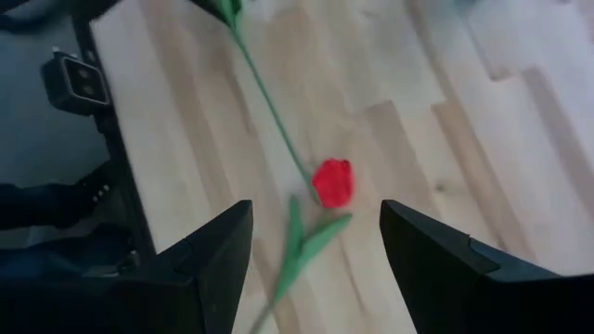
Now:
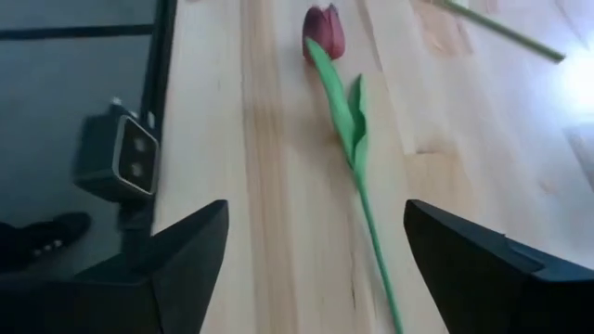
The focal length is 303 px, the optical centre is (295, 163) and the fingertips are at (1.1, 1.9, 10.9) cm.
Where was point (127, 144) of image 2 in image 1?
[73, 75]
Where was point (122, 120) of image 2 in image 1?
[62, 60]
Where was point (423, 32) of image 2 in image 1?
out of view
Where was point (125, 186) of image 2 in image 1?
[85, 101]
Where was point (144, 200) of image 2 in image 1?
[105, 109]
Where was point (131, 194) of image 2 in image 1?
[93, 106]
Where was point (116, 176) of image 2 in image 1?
[74, 96]
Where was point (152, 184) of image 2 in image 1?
[105, 97]
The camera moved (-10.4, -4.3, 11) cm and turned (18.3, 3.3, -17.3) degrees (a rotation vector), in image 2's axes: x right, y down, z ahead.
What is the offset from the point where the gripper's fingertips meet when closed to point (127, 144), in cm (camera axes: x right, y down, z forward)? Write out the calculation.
Same point in image 1: (73, 75)
Lens distortion: small
With the camera's turn undone = (73, 75) rotated by (-18.3, -3.3, 17.3) degrees = (84, 109)
Shift in x = 84 - 127 = -43 px
Pixels from centre = 84 - 295 = -211 px
Depth = (focal length * move right - pixels from centre * move ahead) / shift = (303 * (-10.4) - (-211) * 11) / (-43) = (-3151.2 - (-2321)) / (-43) = -830.2 / (-43) = 19.3 cm
Right of the camera = (x - centre x) * depth / focal length = (127 - 295) * 19.3 / 303 = -10.7 cm
Down from the camera = (y - centre y) * depth / focal length = (144 - 163) * 19.3 / 303 = -1.2 cm
Offset = (right, down, depth) - fingertips = (-10.7, -1.2, 19.3) - (1.1, 1.9, 10.9) = (-11.8, -3.1, 8.4) cm
Would the fingertips close on that exact spot? no
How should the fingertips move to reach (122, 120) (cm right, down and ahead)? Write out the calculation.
Same point in image 1: (62, 60)
Lens distortion: small
With the camera's turn undone = (62, 60) rotated by (-18.3, -3.3, 17.3) degrees = (81, 94)
Shift in x = 81 - 122 = -41 px
Pixels from centre = 81 - 295 = -214 px
Depth = (focal length * move right - pixels from centre * move ahead) / shift = (303 * (-10.4) - (-214) * 11) / (-41) = (-3151.2 - (-2354)) / (-41) = -797.2 / (-41) = 19.4 cm
Right of the camera: about -11.2 cm
Down from the camera: about -2.8 cm
Offset = (right, down, depth) - fingertips = (-11.2, -2.8, 19.4) - (1.1, 1.9, 10.9) = (-12.3, -4.7, 8.5) cm
Would the fingertips close on that exact spot? no
